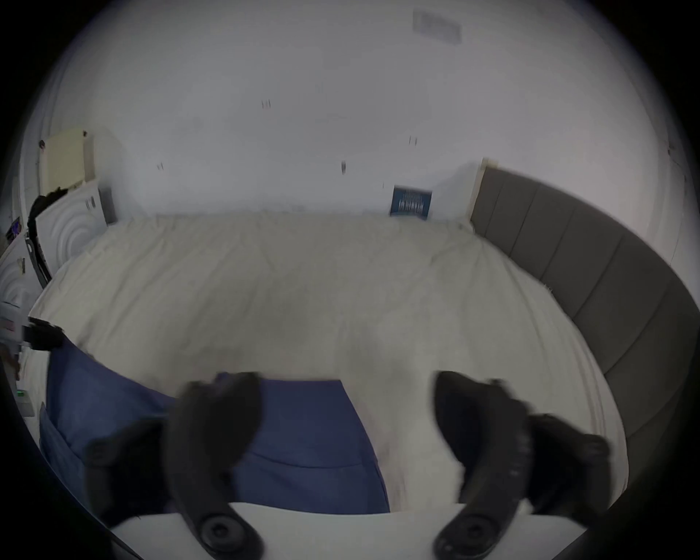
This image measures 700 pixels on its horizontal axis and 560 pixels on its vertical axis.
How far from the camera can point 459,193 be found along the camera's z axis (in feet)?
2.668

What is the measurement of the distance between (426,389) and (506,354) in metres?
0.167

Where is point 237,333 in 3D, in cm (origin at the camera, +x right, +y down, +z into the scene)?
(-16.9, 7.9, 27.6)

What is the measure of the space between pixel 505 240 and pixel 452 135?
502mm

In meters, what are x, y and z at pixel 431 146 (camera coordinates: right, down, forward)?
(0.341, -0.561, 0.706)

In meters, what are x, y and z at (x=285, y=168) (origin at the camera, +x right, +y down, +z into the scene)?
(-0.269, -0.466, 0.758)

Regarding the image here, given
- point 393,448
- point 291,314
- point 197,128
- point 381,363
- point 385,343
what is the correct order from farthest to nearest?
point 197,128 → point 291,314 → point 385,343 → point 381,363 → point 393,448

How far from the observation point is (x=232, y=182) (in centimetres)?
76.8

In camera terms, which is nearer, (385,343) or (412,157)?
(385,343)

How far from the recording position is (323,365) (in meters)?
0.253

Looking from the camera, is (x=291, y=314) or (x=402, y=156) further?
(x=402, y=156)

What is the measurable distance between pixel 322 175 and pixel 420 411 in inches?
33.47

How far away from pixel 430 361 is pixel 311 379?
164mm

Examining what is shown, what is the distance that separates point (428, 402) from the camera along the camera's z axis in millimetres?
217

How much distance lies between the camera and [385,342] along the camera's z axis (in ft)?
0.953

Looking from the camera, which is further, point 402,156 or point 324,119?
point 402,156

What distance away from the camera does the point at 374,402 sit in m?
0.217

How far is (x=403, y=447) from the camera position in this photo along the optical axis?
0.569 feet

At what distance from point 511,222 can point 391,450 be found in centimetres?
69.9

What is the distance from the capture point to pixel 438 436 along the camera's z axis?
7.11 inches

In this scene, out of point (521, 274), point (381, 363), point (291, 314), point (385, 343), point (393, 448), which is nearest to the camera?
point (393, 448)

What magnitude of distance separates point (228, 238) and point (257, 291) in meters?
0.286

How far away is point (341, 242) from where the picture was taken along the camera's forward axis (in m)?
0.548
